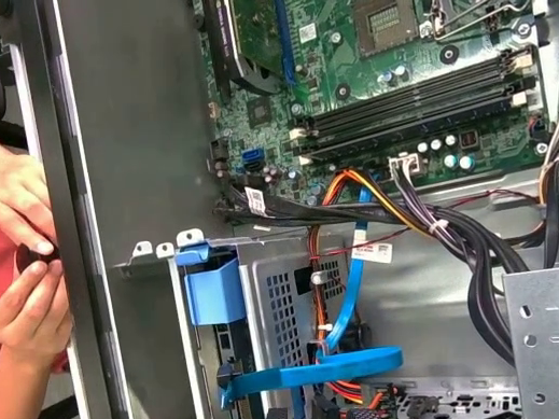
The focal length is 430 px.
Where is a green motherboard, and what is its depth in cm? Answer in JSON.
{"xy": [374, 81], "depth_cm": 30.0}
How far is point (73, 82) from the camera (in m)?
0.230
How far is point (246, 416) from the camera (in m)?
0.216
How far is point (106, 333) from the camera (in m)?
0.233
